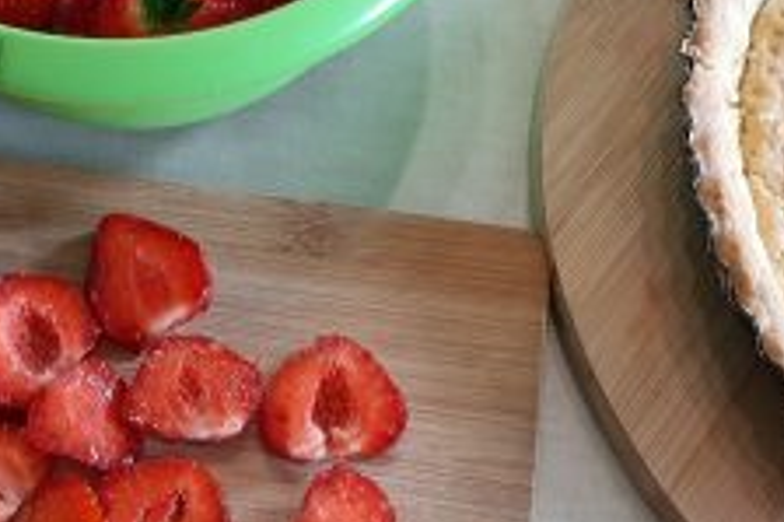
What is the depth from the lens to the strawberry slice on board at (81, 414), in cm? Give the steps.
Edge pixels: (92, 357), (92, 468)
True span across the line of sight ≈ 3.0 cm
Span in the image = 468 - 357 = 111 px
Focal length ≈ 1400 px
Depth = focal length * true span / span in the image = 1400 * 3.0 / 111 = 37.8 cm
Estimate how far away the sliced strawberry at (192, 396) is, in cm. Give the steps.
Edge pixels: (126, 390), (262, 390)
True span across the line of sight ≈ 3.7 cm
Span in the image = 262 - 126 = 136 px
Depth = focal length * true span / span in the image = 1400 * 3.7 / 136 = 38.1 cm
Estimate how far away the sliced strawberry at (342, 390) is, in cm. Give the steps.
Edge pixels: (260, 409), (408, 409)
True span across the line of sight ≈ 4.0 cm
Span in the image = 408 - 260 = 148 px
Depth = focal length * true span / span in the image = 1400 * 4.0 / 148 = 37.8 cm
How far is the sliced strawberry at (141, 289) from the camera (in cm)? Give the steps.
Edge pixels: (131, 213), (131, 349)
True span across the line of sight ≈ 3.8 cm
Span in the image = 349 - 213 = 136 px
Depth = focal length * true span / span in the image = 1400 * 3.8 / 136 = 39.1 cm
